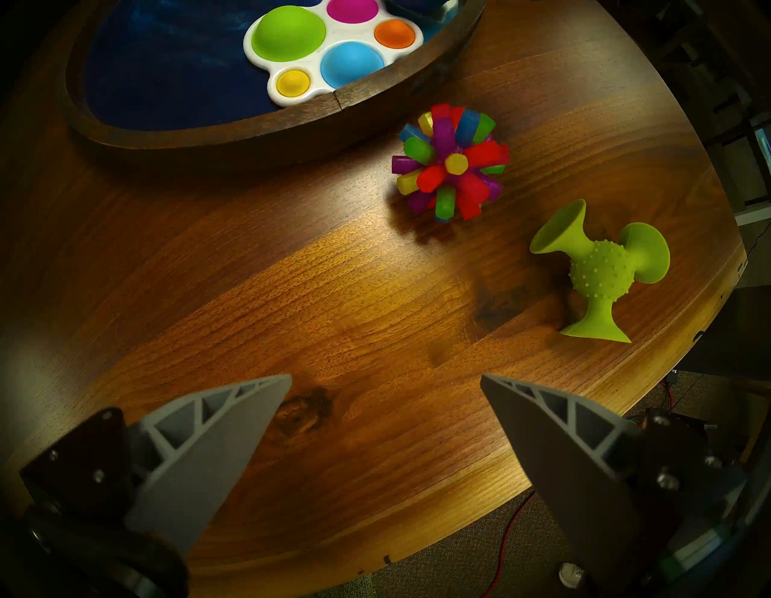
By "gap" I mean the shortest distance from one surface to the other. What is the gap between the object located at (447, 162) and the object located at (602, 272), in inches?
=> 2
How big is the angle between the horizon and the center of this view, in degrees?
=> 84
